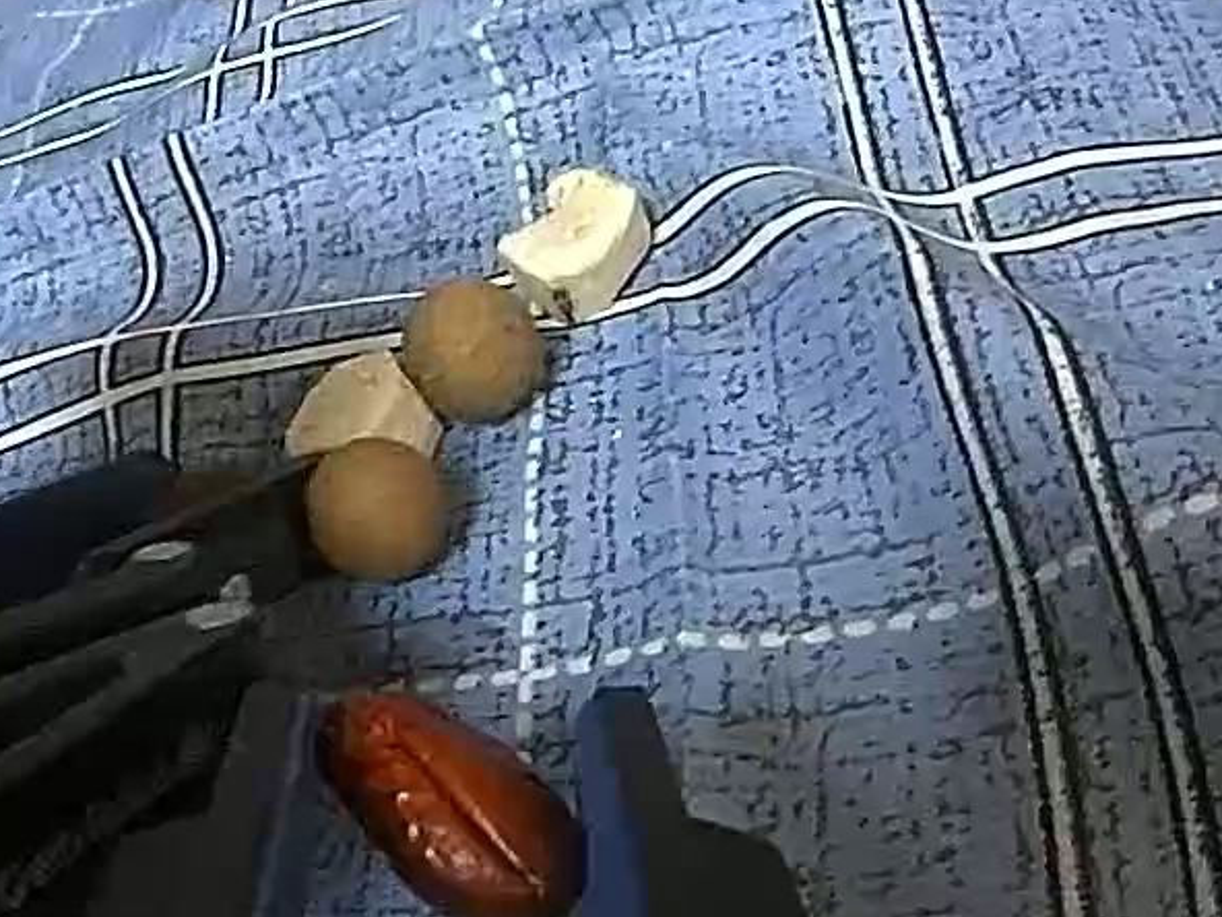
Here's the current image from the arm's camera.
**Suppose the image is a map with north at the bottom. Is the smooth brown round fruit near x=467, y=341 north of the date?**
no

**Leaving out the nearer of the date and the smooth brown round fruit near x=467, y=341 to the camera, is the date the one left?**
no

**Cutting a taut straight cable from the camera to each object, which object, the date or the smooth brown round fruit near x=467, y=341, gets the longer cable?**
the smooth brown round fruit

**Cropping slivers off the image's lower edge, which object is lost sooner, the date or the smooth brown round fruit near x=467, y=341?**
the date

